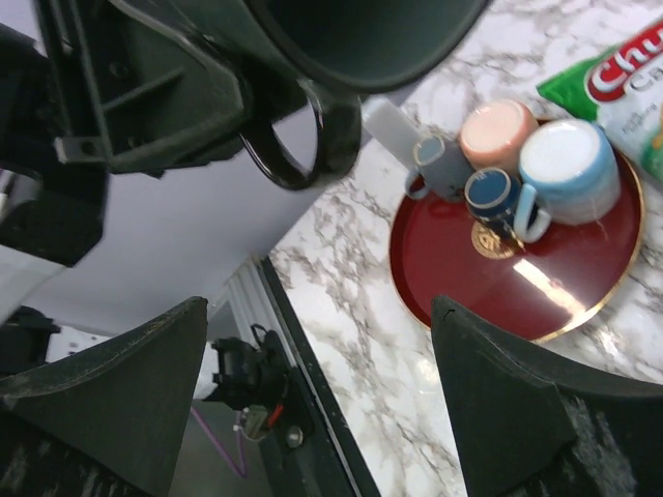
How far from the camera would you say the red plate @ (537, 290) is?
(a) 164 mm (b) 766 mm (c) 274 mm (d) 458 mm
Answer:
d
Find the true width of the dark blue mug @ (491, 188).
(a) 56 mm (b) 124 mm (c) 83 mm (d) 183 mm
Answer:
a
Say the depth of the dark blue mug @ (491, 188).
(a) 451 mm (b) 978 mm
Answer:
a
